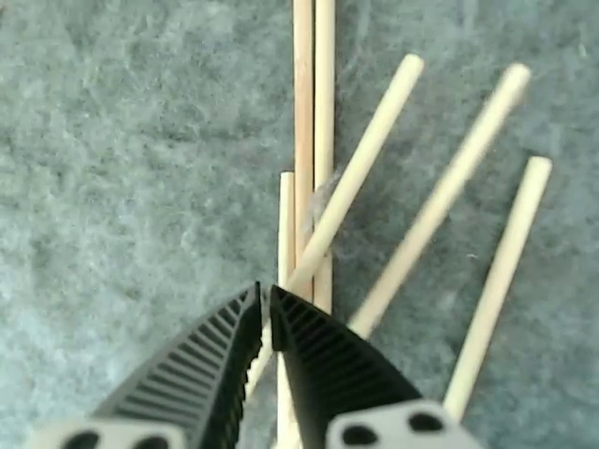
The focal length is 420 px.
[request] how far apart the spot at (171, 245) and the spot at (446, 151)
Report lengths in inches.
[reply] 3
[request] depth from camera for the spot at (171, 245)
Report lengths in inches.
[reply] 5
[request] Say the depth of the spot at (446, 151). Report lengths in inches.
[reply] 5
[request] I'd like to know the distance between the spot at (360, 381) and the spot at (443, 67). Report lengths in inches.
[reply] 3
[request] Estimate how far the spot at (366, 280) lies from the spot at (162, 124) in the physical scene. Report lengths in inches.
[reply] 3
[request] Now determine: the spot at (360, 381) or the spot at (153, 304), which is farther from the camera?
[reply] spot at (153, 304)
[request] Camera-to-spot at (443, 67) range? Report lengths in inches.
[reply] 4
